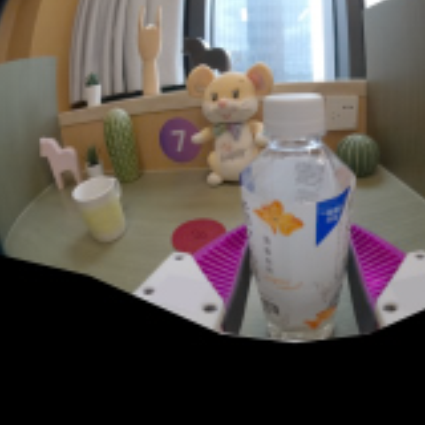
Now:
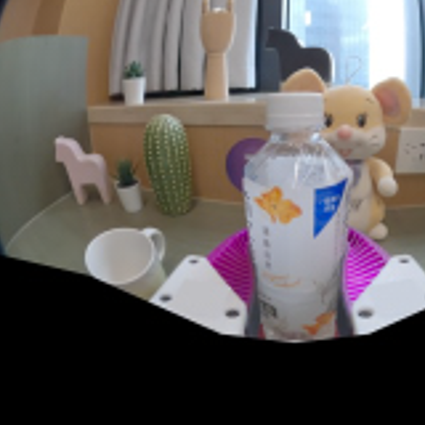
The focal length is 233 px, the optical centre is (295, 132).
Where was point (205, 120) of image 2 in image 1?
[143, 110]
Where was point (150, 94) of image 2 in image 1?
[104, 98]
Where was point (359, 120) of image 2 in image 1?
[233, 94]
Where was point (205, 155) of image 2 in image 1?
[145, 135]
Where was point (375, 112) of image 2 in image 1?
[247, 88]
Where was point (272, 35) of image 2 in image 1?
[186, 43]
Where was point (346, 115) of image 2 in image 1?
[225, 92]
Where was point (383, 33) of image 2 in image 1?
[297, 25]
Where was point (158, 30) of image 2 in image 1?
[106, 45]
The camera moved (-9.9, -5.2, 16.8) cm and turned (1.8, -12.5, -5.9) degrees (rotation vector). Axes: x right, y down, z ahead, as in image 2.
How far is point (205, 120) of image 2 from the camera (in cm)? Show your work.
In image 1: (143, 110)
Lens distortion: too large to triangulate
Depth by eye ≈ 41.4 cm
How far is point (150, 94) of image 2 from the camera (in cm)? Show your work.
In image 1: (104, 98)
Lens distortion: too large to triangulate
Depth by eye ≈ 71.3 cm
